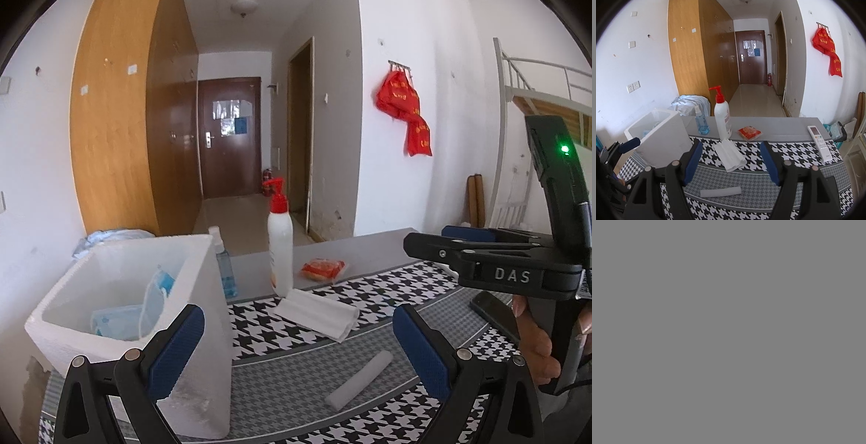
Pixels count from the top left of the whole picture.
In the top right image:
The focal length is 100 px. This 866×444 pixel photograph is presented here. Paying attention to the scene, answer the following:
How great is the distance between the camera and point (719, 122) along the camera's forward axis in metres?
0.339

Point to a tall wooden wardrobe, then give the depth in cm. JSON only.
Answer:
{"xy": [690, 56], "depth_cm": 118.3}

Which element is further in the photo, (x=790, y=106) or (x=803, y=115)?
(x=790, y=106)

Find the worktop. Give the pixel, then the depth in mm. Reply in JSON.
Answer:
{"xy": [781, 130], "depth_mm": 388}

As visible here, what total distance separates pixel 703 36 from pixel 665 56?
2.078 feet

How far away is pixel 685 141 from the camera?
0.999ft

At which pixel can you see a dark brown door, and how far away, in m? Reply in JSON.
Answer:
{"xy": [751, 57], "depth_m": 3.144}

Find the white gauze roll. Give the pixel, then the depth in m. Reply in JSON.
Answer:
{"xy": [720, 192], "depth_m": 0.207}

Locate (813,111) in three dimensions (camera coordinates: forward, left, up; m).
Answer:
(1.083, -1.124, 0.044)

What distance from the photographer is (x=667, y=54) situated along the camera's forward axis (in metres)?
1.134

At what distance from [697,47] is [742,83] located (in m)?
2.778

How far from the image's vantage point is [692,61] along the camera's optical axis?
4.005 feet

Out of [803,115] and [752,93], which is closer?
[803,115]

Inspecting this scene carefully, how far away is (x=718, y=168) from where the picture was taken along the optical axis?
281 millimetres

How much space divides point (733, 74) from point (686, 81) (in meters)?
1.717

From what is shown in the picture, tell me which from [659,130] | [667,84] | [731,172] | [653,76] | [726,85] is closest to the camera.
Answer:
[659,130]

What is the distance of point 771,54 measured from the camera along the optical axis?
281.9 centimetres

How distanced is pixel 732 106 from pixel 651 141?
2128 mm

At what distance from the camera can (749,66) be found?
331.7cm

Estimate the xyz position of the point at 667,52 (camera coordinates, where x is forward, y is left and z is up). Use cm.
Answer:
(112.8, 96.8, 94.2)

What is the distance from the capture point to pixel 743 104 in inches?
90.96
